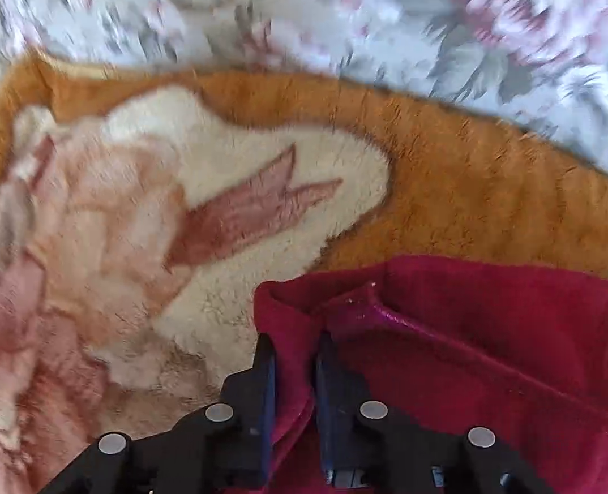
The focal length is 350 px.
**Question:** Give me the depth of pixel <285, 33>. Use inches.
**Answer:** ~6.2 inches.

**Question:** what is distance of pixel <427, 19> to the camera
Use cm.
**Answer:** ~11.8 centimeters.

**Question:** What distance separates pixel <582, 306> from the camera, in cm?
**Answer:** ~10.6 centimeters.

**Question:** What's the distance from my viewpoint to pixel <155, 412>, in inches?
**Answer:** ~5.3 inches.

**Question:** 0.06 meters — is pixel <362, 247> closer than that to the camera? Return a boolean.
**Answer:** False

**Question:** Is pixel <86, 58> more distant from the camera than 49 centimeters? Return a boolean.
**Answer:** False

